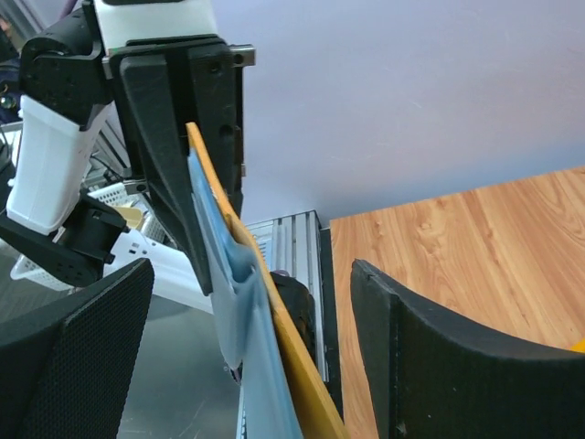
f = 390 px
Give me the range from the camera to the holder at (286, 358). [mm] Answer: 126
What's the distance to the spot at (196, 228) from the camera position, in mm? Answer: 202
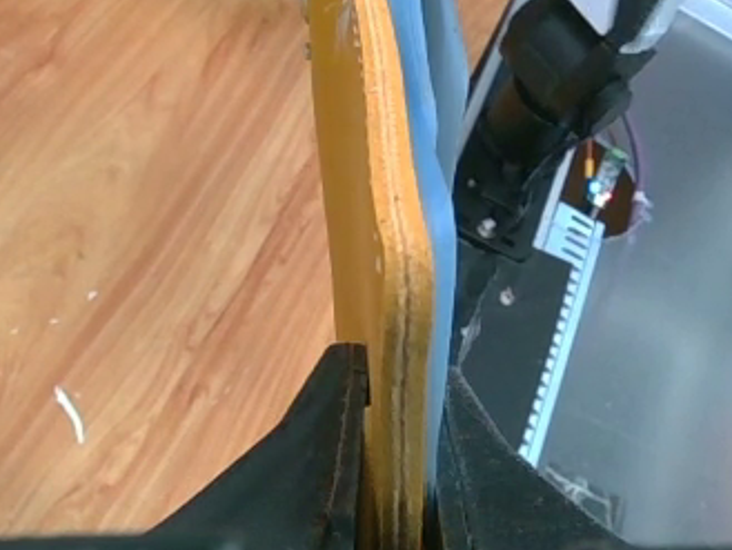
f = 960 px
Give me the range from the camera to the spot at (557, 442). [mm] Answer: 599
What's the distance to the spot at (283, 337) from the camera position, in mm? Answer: 577
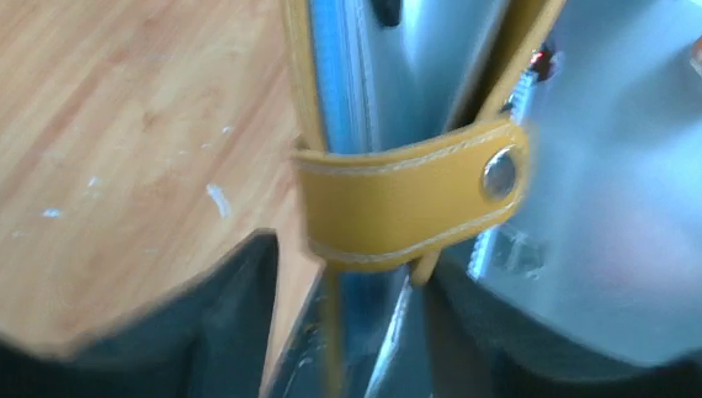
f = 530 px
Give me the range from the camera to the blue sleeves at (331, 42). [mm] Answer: 100
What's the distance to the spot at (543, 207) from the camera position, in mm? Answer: 568
